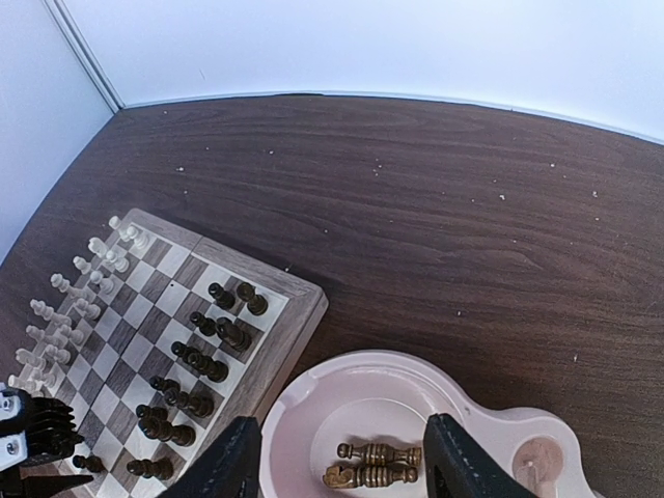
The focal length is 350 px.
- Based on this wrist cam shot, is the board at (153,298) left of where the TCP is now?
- yes
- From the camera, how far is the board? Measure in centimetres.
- 31 centimetres
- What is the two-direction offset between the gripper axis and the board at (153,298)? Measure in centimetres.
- 18 centimetres to the left, 8 centimetres down
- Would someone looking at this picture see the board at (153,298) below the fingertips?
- no
